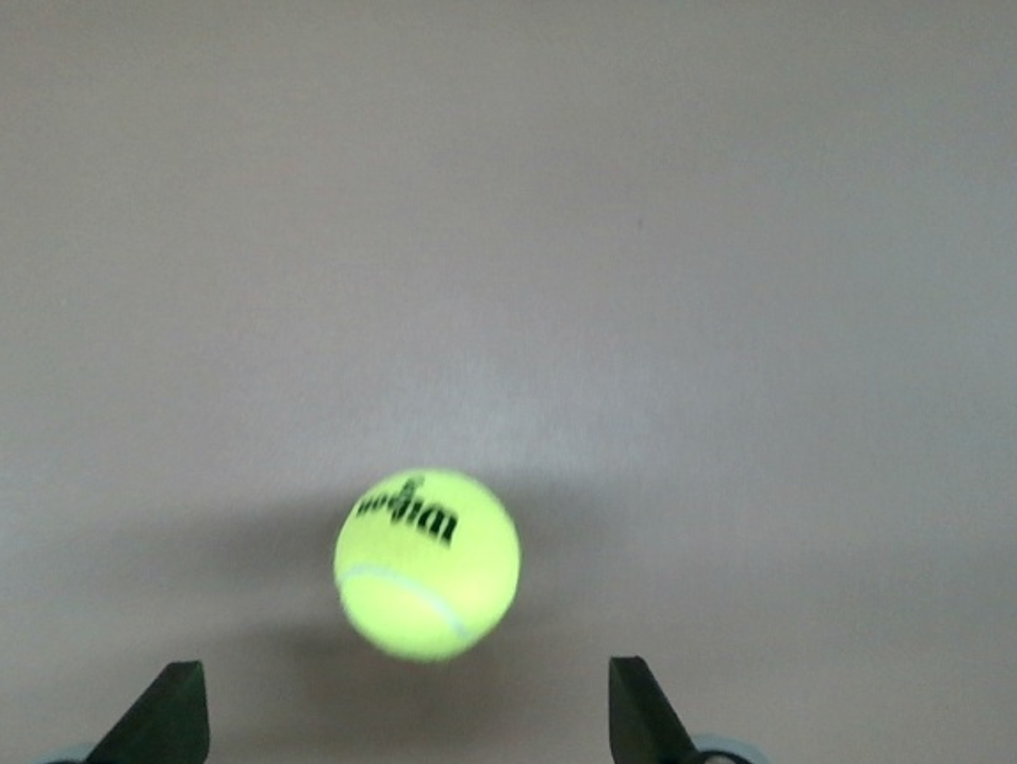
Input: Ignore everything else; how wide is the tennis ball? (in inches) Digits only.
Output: 2.8
